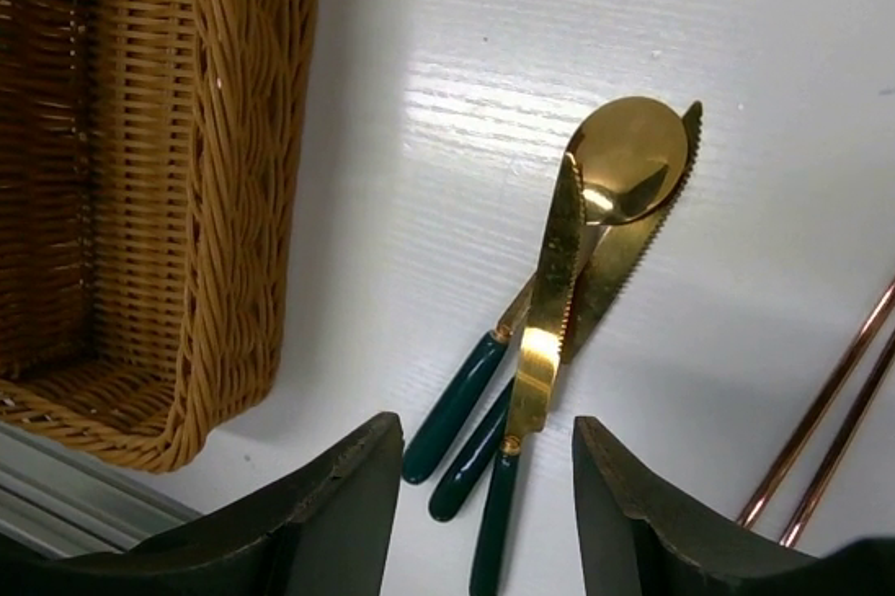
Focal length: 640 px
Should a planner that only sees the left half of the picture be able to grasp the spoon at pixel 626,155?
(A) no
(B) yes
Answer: A
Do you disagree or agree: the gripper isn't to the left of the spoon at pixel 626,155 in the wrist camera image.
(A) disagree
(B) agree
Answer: A
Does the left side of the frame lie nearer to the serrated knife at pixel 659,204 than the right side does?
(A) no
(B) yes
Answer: A
